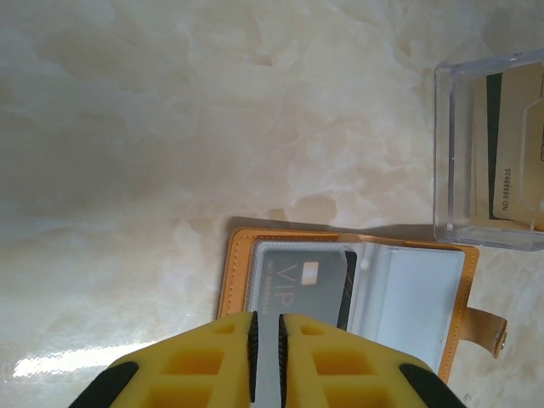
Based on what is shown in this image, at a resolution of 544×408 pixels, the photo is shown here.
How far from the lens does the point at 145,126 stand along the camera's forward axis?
129 millimetres

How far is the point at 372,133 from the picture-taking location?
178mm

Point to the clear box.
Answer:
[446, 153]

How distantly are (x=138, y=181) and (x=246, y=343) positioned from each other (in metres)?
0.083

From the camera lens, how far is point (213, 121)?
14.0 cm

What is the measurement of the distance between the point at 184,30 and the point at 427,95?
140 mm

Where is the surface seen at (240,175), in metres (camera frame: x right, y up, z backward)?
(-0.011, 0.014, -0.148)

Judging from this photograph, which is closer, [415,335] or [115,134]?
[115,134]

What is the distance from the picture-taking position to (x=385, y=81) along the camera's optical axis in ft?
0.580

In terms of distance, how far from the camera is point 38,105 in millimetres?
113

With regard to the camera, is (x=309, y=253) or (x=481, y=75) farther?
(x=481, y=75)

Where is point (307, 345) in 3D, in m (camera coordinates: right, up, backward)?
(0.009, -0.030, -0.071)

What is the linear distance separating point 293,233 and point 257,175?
0.105ft

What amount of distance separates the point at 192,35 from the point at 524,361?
355 millimetres

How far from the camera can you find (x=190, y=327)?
14.8 centimetres

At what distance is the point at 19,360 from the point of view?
0.395 feet

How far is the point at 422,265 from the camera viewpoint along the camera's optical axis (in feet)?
0.609

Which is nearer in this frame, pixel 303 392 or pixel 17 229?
pixel 303 392
